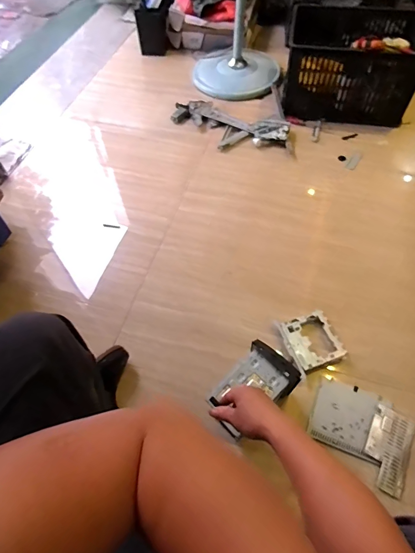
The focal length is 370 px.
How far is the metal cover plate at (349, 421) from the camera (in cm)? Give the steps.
Opposite edges: (308, 432), (375, 459)
True size ≈ 17.6 cm
Size in the image = sqrt((375 - 308)^2 + (459 - 432)^2) = 72 px
Distance = focal length * true size / size in the image = 370 * 17.6 / 72 = 90.4 cm
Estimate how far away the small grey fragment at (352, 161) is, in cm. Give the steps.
Opposite edges: (358, 154), (348, 169)
True size ≈ 6.9 cm
Size in the image = sqrt((358 - 348)^2 + (169 - 154)^2) = 18 px
Distance = focal length * true size / size in the image = 370 * 6.9 / 18 = 141.8 cm
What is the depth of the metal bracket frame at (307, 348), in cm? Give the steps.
Opposite edges: (300, 316), (323, 367)
True size ≈ 15.2 cm
Size in the image = sqrt((323 - 300)^2 + (367 - 316)^2) = 56 px
Distance = focal length * true size / size in the image = 370 * 15.2 / 56 = 100.4 cm
